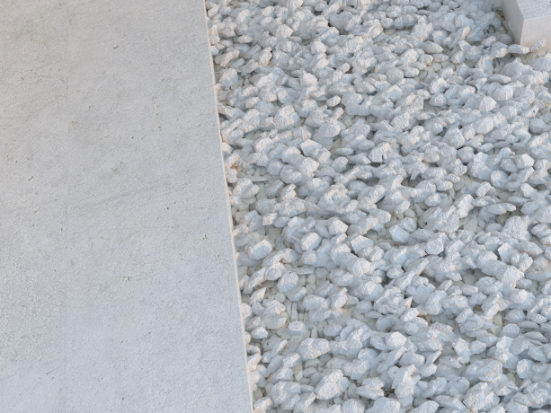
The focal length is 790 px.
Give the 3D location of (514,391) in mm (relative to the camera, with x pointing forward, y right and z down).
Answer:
(1606, 502, 384)

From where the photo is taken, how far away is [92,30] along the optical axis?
2.43 metres

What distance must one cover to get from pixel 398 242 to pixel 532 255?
313mm

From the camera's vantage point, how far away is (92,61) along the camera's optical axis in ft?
7.70

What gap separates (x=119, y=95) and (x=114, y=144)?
0.58 ft

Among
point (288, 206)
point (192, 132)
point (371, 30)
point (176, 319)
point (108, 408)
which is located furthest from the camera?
point (371, 30)

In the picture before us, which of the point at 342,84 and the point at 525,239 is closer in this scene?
the point at 525,239

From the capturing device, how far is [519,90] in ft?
6.81

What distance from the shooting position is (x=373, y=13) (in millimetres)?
2338

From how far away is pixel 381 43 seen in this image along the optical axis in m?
2.31

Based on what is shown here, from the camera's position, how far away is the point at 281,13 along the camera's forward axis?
2.39 meters

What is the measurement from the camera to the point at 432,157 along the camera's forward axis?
1989 millimetres

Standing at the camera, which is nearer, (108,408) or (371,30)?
(108,408)

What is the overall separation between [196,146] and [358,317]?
0.64 m

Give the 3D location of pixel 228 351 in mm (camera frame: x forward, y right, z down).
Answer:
(1726, -104, 317)

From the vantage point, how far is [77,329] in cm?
182

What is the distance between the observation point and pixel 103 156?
2125mm

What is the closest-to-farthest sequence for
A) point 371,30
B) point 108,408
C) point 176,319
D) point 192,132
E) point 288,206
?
point 108,408, point 176,319, point 288,206, point 192,132, point 371,30

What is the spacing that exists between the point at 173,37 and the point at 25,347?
1.00 metres

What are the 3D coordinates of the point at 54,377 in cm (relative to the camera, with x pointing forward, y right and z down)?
(175, -49, 38)

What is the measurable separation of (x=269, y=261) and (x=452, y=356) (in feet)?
1.58

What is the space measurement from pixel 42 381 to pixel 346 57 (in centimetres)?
118
